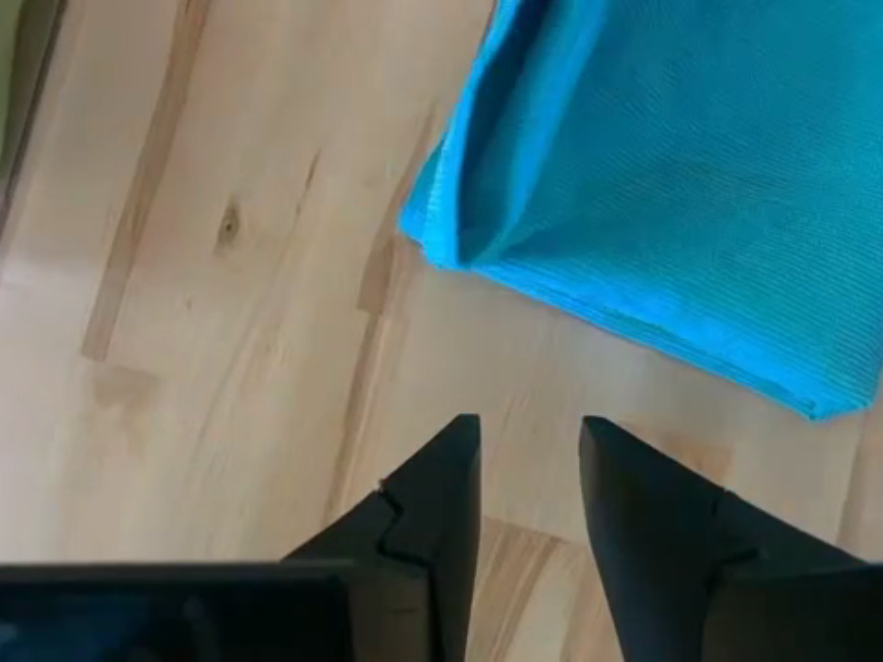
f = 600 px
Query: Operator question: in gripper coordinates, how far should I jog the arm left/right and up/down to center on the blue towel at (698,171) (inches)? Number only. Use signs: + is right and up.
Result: [2.7, 1.5]
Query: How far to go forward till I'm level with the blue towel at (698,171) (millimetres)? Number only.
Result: 123
